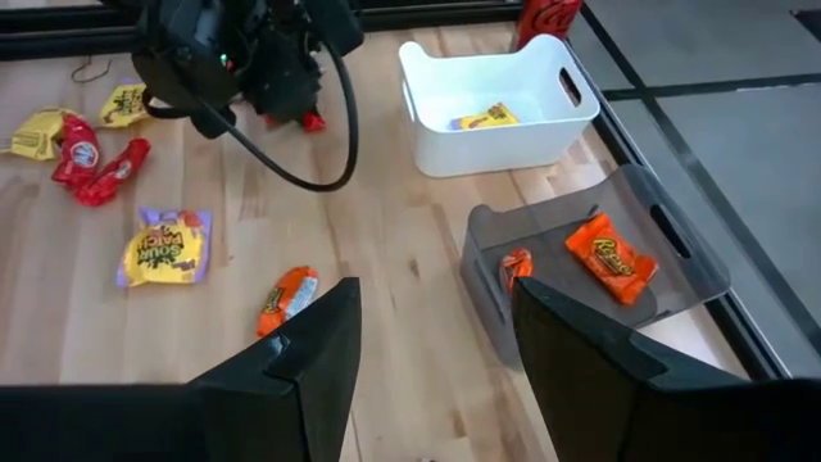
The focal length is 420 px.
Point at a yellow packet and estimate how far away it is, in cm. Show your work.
Pixel: (163, 247)
Endpoints: (126, 247), (209, 251)
Span in pixels = sqrt((209 - 126)^2 + (251 - 247)^2) = 83 px
True span ≈ 7.2 cm
Distance = focal length * true span / span in pixels = 420 * 7.2 / 83 = 36.4 cm
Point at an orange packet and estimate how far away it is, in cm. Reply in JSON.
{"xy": [611, 257], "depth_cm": 40.5}
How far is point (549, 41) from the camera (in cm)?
48.4
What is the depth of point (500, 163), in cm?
46.0
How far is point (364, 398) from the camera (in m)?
0.343
